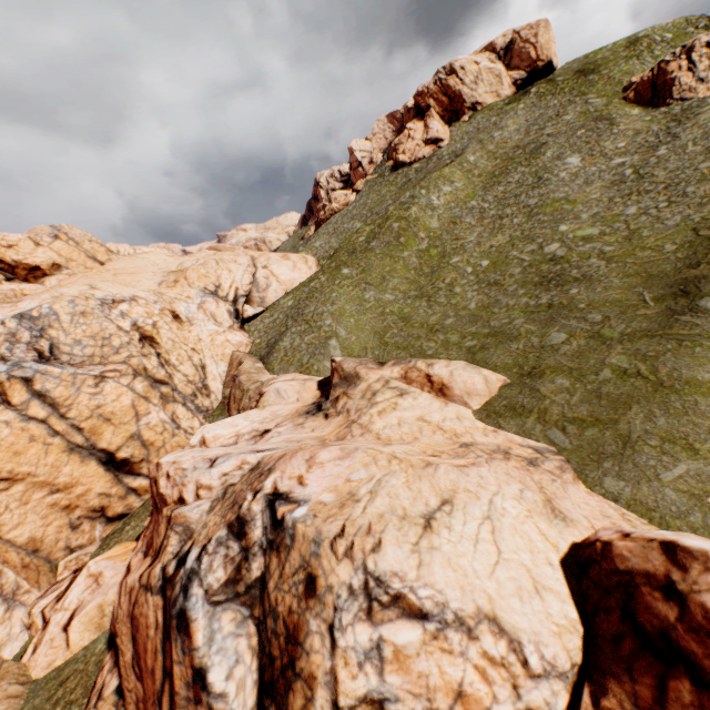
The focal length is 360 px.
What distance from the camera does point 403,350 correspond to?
27812 millimetres

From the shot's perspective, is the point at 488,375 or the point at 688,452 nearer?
the point at 688,452

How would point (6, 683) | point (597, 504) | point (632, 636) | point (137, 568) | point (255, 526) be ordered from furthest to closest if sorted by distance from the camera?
point (6, 683)
point (137, 568)
point (597, 504)
point (255, 526)
point (632, 636)

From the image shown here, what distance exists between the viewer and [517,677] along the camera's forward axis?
7363 millimetres

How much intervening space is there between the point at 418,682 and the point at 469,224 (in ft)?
135

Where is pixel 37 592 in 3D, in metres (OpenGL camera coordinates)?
(-17.54, -13.13, -19.59)

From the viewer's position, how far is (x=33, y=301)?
25.0 m

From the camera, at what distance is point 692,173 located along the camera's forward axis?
1104 inches

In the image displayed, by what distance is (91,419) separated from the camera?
23.1 m

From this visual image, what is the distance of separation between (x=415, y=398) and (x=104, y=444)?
2056 centimetres

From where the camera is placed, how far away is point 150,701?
36.9ft

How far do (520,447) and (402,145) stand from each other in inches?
2996

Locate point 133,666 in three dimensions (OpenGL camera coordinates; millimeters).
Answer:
(-7827, -11005, -12555)

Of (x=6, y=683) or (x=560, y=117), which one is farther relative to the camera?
(x=560, y=117)

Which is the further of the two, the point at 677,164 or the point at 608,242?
the point at 677,164

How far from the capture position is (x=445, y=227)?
134 ft

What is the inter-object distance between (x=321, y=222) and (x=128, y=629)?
243 ft

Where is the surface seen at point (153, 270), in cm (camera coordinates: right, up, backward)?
(-2244, 946, -3956)

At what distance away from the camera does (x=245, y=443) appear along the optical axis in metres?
20.7

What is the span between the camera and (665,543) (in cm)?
714

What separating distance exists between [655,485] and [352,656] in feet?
36.6

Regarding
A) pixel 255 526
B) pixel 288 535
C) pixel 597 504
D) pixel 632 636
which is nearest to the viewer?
pixel 632 636

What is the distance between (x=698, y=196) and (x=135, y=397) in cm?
4245
